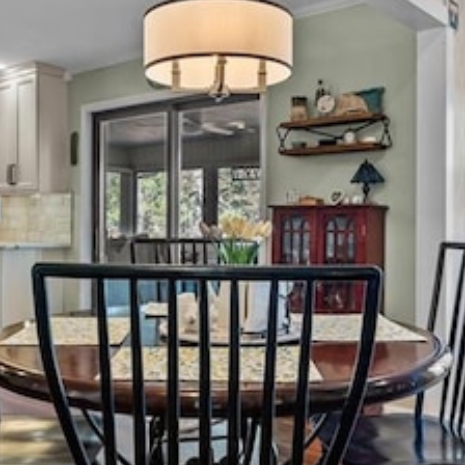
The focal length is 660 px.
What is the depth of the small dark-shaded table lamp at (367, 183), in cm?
374.2
